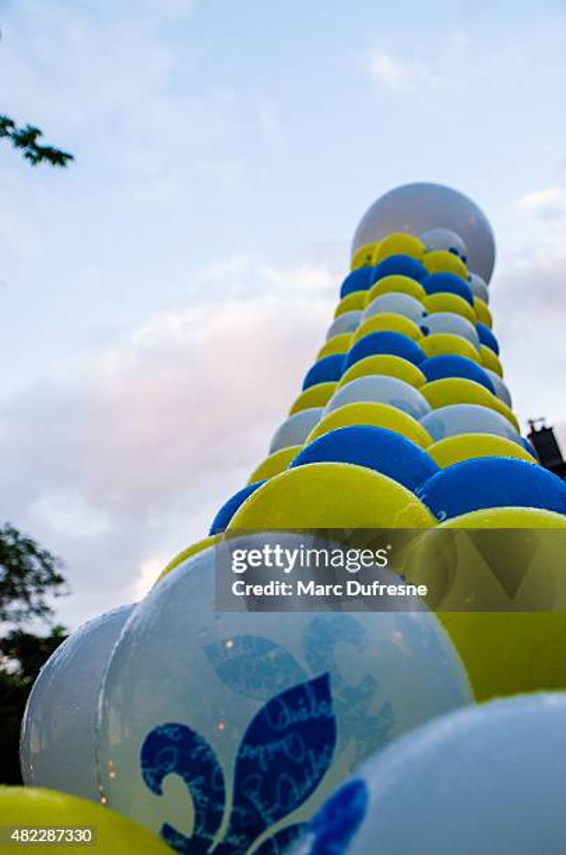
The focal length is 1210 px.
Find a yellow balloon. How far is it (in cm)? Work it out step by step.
Pixel: (331, 500)
Edges: (242, 505), (418, 500)
Span in pixels = sqrt((418 - 242)**2 + (505 - 500)**2) = 176 px
True span ~ 19.9 cm
Distance = focal length * true span / span in pixels = 1210 * 19.9 / 176 = 136.8 cm
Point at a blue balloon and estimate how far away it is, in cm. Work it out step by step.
Pixel: (372, 453)
Edges: (309, 443), (438, 467)
Span in pixels = sqrt((438 - 309)**2 + (467 - 443)**2) = 131 px
True span ~ 18.8 cm
Distance = focal length * true span / span in pixels = 1210 * 18.8 / 131 = 173.6 cm
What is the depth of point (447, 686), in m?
1.131
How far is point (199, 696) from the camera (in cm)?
111.0
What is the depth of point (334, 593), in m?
1.164
